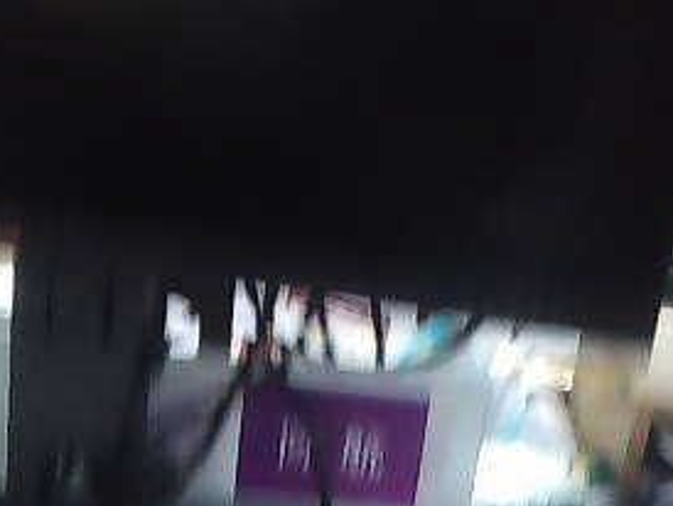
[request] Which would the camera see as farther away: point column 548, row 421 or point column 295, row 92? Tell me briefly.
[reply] I think point column 548, row 421.
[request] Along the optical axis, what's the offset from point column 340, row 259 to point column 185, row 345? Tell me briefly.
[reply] Point column 185, row 345 sits 20.8 centimetres further back.
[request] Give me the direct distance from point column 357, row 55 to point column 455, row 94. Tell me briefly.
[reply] Somewhere around 4.0 centimetres.
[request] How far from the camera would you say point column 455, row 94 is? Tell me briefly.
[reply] Maybe 42.8 centimetres.
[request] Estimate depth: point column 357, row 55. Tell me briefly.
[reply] Point column 357, row 55 sits about 42.9 centimetres away.
